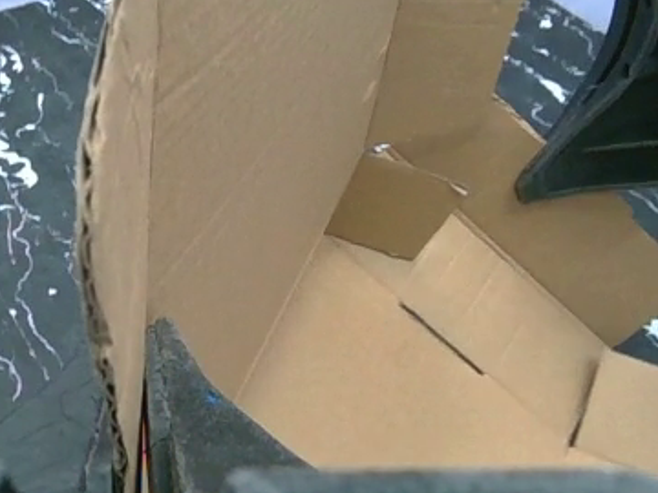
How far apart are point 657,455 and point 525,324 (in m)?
0.09

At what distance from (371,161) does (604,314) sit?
0.17 metres

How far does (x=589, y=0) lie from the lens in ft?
2.66

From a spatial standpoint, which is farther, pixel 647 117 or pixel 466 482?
pixel 647 117

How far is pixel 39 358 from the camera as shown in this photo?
417mm

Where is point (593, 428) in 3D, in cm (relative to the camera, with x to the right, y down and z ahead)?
(13.8, 9.9, 47.0)

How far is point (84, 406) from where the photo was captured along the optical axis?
93 millimetres

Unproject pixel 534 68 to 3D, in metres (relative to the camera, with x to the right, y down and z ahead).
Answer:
(0.166, -0.150, 0.715)

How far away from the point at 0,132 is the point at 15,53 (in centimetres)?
9.3

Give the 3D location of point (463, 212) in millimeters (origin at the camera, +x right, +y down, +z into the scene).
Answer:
(71, -19, 469)

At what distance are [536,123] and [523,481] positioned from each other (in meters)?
0.65

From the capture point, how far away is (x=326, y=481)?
0.03 metres

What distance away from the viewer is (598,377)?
48.4 cm

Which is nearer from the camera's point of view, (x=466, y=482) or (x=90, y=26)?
(x=466, y=482)

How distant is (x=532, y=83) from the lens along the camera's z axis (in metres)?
0.70

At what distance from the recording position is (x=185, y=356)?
11.6 centimetres

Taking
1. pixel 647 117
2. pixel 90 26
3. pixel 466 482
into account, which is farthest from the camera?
pixel 90 26

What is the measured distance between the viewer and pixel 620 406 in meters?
0.47

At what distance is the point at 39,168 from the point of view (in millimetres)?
511

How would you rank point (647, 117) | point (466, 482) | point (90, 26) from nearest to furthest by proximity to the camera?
point (466, 482)
point (647, 117)
point (90, 26)

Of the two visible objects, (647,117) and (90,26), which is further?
(90,26)

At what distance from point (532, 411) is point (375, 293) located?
109 millimetres

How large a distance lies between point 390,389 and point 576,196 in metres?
0.14
